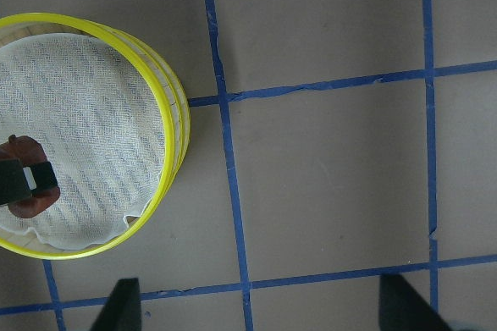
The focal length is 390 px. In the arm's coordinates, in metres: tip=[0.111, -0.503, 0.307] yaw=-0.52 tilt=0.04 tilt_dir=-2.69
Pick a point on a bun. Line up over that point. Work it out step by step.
Bun: at (33, 206)
Spot straight below the gripper: (244, 159)
Offset right in the image ≈ -0.160 m
Offset up in the image ≈ -0.003 m
Image right, in the arm's axes = (cos(yaw), sin(yaw)) = (cos(-0.52), sin(-0.52)) = (0.868, -0.497)
Image up, in the arm's axes = (-sin(yaw), cos(yaw)) = (0.497, 0.868)
Move = offset right × image right + offset up × image up = -0.160 × (0.868, -0.497) + (-0.003) × (0.497, 0.868) = (-0.140, 0.077) m
Target = tip + move = (0.111, -0.503) + (-0.140, 0.077) = (-0.029, -0.426) m
Distance to move = √((-0.140)² + 0.077²) = 0.160 m
Lined up to begin with (within 0.02 m)? 0.160 ≥ 0.02, so no
